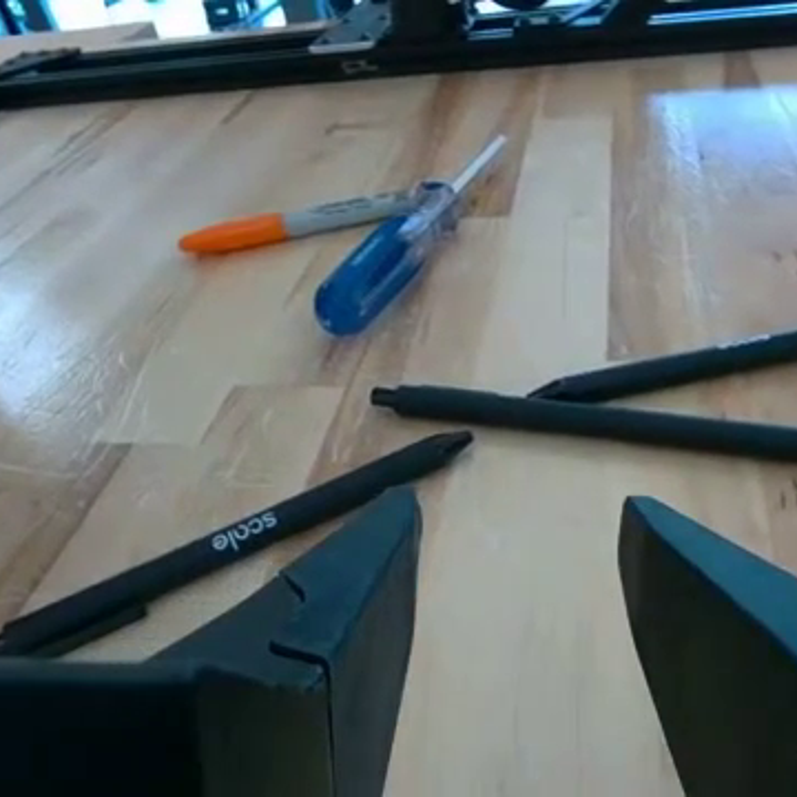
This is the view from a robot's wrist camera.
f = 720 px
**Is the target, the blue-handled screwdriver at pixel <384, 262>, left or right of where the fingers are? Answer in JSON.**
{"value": "left"}

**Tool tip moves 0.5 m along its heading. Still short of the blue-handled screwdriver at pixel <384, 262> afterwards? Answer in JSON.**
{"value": false}

